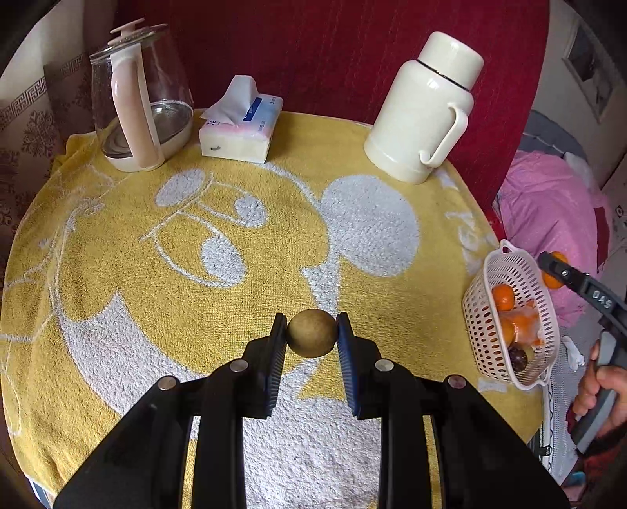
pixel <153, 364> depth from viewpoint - 6 inches
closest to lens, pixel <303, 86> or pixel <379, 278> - Pixel <379, 278>
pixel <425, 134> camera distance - 11 inches
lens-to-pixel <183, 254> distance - 8 inches
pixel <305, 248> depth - 10 inches
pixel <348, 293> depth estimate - 9 inches
